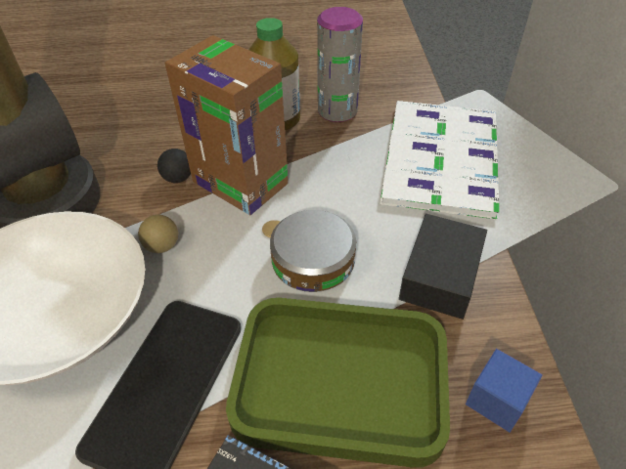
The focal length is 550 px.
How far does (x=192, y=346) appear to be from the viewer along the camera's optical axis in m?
0.49

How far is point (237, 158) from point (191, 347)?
0.19m

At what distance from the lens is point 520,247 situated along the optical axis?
1.28 meters

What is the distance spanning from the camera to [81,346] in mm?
493

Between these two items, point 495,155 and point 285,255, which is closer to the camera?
point 285,255

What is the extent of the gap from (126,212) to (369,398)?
0.34 m

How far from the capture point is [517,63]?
1.22 metres

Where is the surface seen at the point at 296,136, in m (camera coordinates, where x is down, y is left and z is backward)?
(-0.125, 0.021, -0.700)

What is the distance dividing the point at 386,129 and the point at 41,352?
467mm

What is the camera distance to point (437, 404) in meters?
0.45

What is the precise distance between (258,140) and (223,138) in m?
0.04

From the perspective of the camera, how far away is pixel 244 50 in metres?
0.54

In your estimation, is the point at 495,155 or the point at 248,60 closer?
the point at 248,60

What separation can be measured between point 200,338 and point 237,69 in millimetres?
251

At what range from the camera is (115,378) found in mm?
477

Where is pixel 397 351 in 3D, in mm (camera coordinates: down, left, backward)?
(104, -75, -488)

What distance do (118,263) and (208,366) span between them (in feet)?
0.48

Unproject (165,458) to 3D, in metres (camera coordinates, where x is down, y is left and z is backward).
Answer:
(0.173, 0.113, -0.423)

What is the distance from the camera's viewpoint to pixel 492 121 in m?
0.70

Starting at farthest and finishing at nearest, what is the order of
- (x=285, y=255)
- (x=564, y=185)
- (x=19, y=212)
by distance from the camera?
(x=564, y=185) → (x=19, y=212) → (x=285, y=255)

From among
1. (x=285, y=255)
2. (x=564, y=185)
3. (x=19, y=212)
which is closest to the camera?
(x=285, y=255)

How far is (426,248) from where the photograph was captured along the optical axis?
52.4 cm
